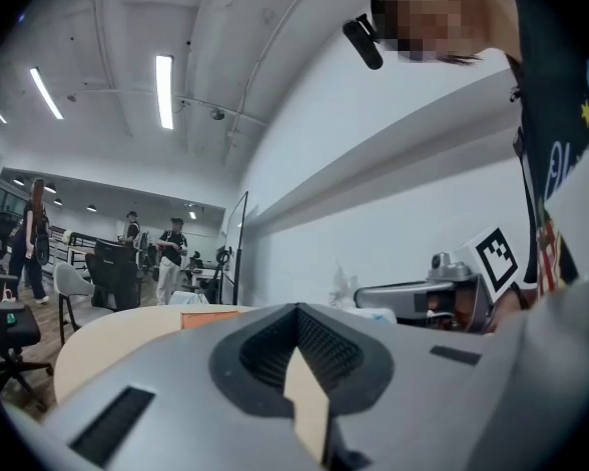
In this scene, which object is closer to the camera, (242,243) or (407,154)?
(407,154)

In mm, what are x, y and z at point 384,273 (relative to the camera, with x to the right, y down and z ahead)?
(332, 143, 506)

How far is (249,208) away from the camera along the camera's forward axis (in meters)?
1.807

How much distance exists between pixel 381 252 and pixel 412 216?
0.573 feet

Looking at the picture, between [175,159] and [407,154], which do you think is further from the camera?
[175,159]

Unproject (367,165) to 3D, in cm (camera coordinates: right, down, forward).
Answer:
(31.8, -30.6, 58.6)

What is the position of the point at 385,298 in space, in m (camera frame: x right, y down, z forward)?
(0.094, 0.066, 0.138)

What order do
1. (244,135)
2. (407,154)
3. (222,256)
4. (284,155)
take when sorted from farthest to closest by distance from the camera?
(244,135), (222,256), (284,155), (407,154)

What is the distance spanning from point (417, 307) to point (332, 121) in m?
0.838

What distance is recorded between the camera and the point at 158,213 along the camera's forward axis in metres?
4.337

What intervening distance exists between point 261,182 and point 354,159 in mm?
1170

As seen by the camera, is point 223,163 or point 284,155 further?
point 223,163

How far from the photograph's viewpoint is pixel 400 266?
46.0cm

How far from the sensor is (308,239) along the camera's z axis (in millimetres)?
954

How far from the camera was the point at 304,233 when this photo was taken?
1001 millimetres

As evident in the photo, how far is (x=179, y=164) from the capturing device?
103.67 inches

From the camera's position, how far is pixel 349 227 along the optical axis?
0.685m

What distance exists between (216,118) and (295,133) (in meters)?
1.478

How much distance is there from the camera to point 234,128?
6.607 ft

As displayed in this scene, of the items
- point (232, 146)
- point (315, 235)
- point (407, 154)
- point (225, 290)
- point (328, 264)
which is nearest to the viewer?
point (407, 154)

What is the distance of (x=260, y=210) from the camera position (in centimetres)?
135.3

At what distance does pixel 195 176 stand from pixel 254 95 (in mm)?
2164

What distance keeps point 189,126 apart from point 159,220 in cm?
406.0
